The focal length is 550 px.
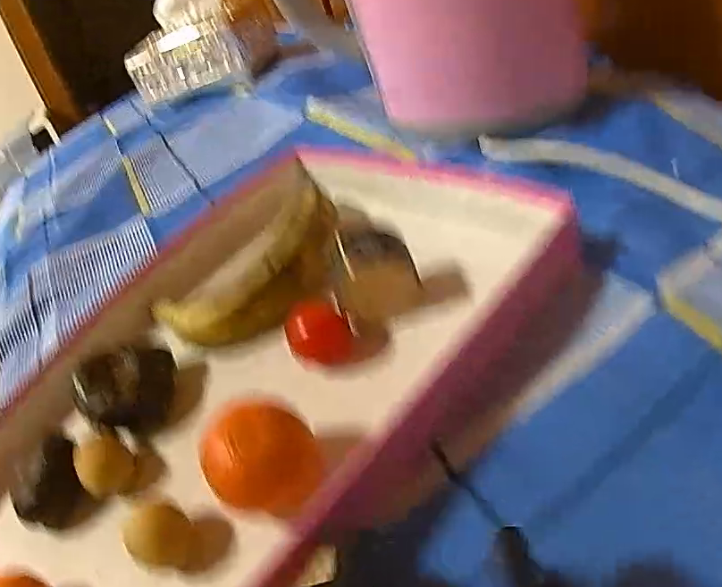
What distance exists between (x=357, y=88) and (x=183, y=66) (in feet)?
0.939

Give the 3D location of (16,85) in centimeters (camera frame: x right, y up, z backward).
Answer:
(-163.1, 105.2, -210.5)

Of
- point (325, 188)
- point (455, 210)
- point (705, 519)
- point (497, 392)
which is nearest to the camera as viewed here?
point (705, 519)

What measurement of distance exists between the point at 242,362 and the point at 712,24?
1.261ft

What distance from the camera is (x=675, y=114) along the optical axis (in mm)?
303

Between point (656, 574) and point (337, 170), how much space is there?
25.9 cm

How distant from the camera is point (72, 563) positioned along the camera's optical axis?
0.613ft

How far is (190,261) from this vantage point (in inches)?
11.83

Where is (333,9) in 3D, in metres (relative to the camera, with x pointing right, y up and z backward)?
(-0.054, 0.447, -0.781)

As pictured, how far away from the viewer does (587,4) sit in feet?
1.297

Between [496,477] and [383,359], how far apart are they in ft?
0.228

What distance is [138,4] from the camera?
2.916 m

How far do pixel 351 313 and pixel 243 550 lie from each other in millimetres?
103

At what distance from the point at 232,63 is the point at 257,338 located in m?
0.494

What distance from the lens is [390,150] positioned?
354 millimetres

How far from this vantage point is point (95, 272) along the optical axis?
0.373m

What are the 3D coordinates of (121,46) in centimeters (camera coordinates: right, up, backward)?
(-149.0, 156.4, -293.2)

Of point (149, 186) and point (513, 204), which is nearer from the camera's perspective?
point (513, 204)

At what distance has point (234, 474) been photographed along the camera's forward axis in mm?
160

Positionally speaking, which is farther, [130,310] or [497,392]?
[130,310]

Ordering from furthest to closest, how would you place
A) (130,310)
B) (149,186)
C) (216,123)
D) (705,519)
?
(216,123) → (149,186) → (130,310) → (705,519)

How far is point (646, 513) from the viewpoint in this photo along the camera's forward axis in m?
0.143

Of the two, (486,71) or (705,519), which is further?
(486,71)
